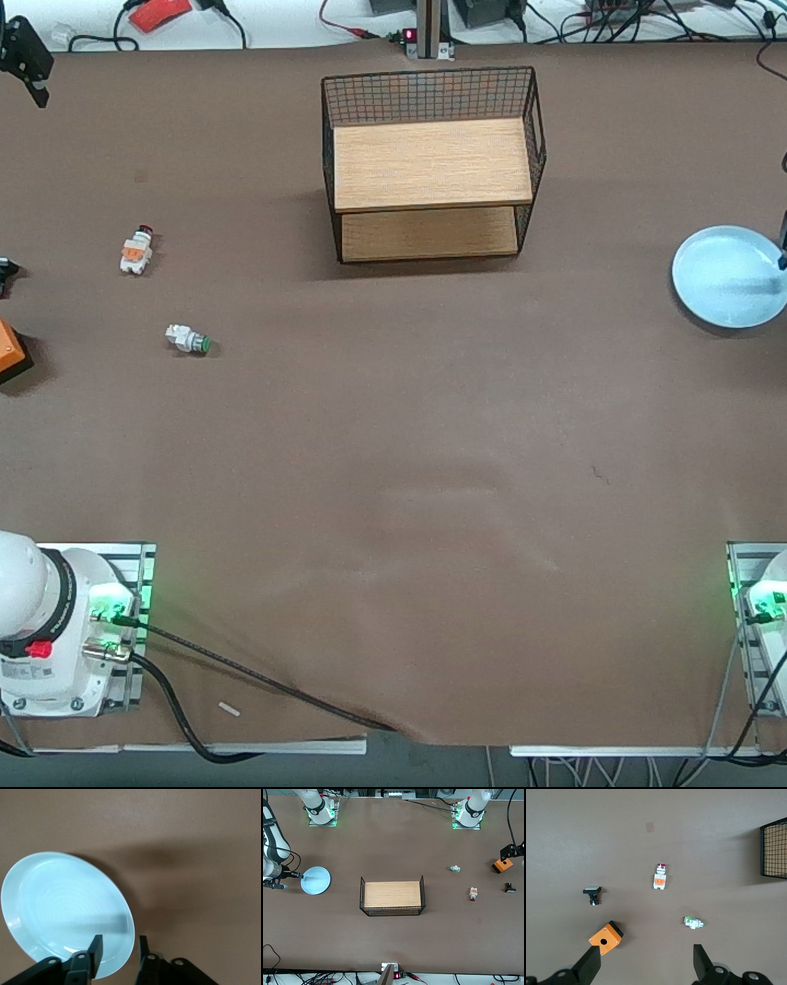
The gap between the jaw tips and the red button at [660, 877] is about 0.354 m.
